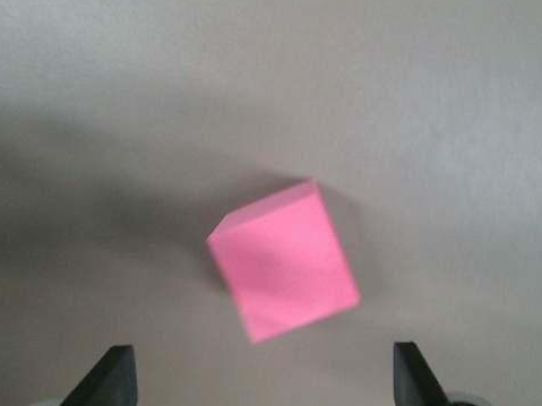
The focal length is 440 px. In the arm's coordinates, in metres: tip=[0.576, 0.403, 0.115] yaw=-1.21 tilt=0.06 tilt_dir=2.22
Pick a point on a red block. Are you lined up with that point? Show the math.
Red block: at (284, 261)
Going straight down, the gripper lands at: (278, 293)
Error right in the picture ≈ 0.003 m
Error up in the picture ≈ 0.017 m
Picture right, in the arm's axes = (cos(yaw), sin(yaw)) = (cos(-1.21), sin(-1.21)) = (0.353, -0.936)
Picture up, in the arm's axes = (-sin(yaw), cos(yaw)) = (0.936, 0.353)
Move = error right * picture right + error up * picture up = 0.003 * (0.353, -0.936) + 0.017 * (0.936, 0.353) = (0.017, 0.003) m
Target = tip + move = (0.576, 0.403) + (0.017, 0.003) = (0.593, 0.406) m
Distance to move = sqrt(0.017^2 + 0.003^2) = 0.017 m
Lined up (within 0.02 m)? 0.017 < 0.02, so yes
